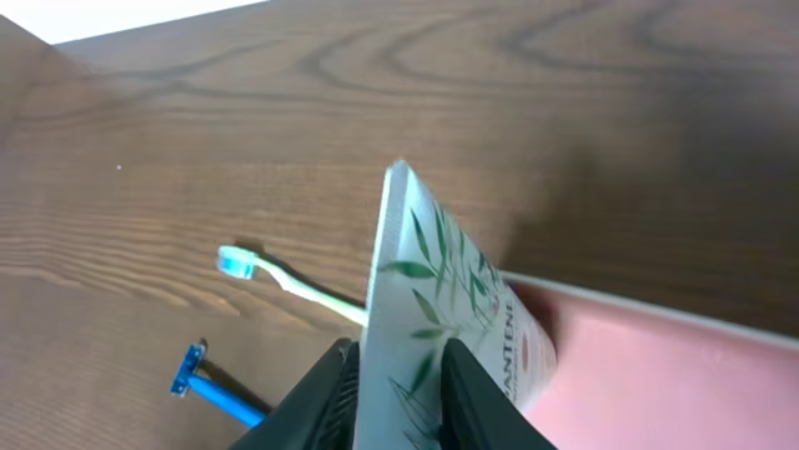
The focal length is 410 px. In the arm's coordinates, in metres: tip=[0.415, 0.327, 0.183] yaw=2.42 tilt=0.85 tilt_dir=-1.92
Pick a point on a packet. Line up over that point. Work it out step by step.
Packet: pixel (440, 298)
Where the gripper would land: (394, 371)
Error right in the image ≈ 0.012 m
Error up in the image ≈ 0.016 m
Image right, in the arm's axes = (cos(yaw), sin(yaw)) = (cos(2.42), sin(2.42)) = (-0.751, 0.661)
Image up, in the arm's axes = (-sin(yaw), cos(yaw)) = (-0.661, -0.751)
Move = error right × image right + error up × image up = 0.012 × (-0.751, 0.661) + 0.016 × (-0.661, -0.751) = (-0.020, -0.004) m
New position = tip + move = (0.415, 0.327) + (-0.020, -0.004) = (0.395, 0.323) m
Distance to move = √((-0.020)² + (-0.004)²) = 0.02040 m
Lined up before the move (within 0.02 m)? 0.02040 ≥ 0.02, so no
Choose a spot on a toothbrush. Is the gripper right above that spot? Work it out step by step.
Toothbrush: pixel (240, 260)
Where the gripper would land: (394, 371)
Error right in the image ≈ -0.211 m
Error up in the image ≈ 0.087 m
Image right, in the arm's axes = (cos(yaw), sin(yaw)) = (cos(2.42), sin(2.42)) = (-0.751, 0.661)
Image up, in the arm's axes = (-sin(yaw), cos(yaw)) = (-0.661, -0.751)
Move = error right × image right + error up × image up = -0.211 × (-0.751, 0.661) + 0.087 × (-0.661, -0.751) = (0.101, -0.205) m
New position = tip + move = (0.415, 0.327) + (0.101, -0.205) = (0.516, 0.122) m
Distance to move = √(0.101² + (-0.205)²) = 0.229 m
Lined up (within 0.02 m)? 0.229 ≥ 0.02, so no
